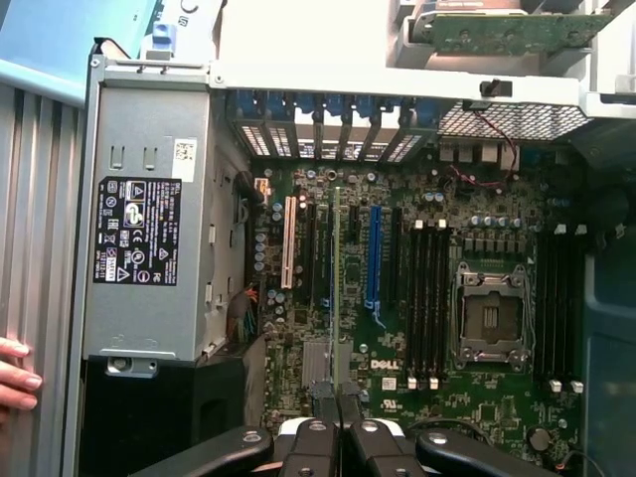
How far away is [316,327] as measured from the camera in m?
0.375

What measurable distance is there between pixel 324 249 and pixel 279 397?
0.482 feet

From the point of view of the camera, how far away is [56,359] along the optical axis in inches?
15.54

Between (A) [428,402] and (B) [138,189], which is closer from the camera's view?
(B) [138,189]

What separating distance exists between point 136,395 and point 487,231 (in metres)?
0.326

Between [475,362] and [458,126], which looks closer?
[458,126]

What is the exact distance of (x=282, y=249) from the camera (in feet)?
1.197

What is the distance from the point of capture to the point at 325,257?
14.83 inches

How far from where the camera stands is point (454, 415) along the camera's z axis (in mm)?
373

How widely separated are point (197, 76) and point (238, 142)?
88 millimetres

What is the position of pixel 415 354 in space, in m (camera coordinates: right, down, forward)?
(0.094, 0.106, 0.372)

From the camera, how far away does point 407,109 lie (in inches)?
10.68

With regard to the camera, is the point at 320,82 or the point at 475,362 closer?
the point at 320,82

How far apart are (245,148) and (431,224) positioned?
18.1 cm

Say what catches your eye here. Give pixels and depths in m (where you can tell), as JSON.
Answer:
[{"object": "ram", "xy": [336, 289]}, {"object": "processor socket", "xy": [488, 315], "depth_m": 0.373}]

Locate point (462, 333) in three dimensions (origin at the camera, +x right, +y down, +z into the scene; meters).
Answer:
(0.138, 0.086, 0.371)

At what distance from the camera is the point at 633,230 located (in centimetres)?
32.5

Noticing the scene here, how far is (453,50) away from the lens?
1.232 feet
